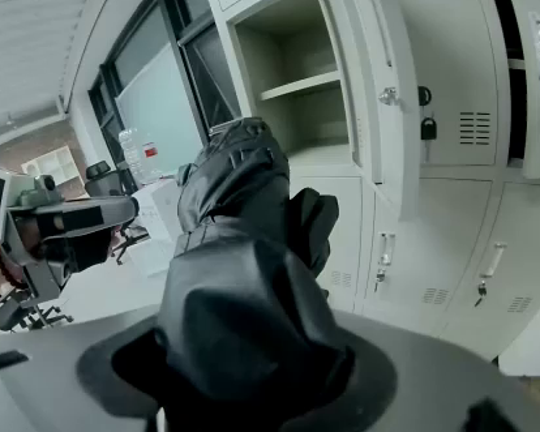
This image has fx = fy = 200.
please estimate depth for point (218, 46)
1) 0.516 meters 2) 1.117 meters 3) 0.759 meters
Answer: 2
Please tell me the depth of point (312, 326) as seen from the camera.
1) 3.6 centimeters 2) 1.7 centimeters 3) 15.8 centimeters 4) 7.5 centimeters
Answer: 4
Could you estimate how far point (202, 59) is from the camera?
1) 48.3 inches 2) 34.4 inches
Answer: 1
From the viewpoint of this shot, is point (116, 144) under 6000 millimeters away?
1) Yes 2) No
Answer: 1
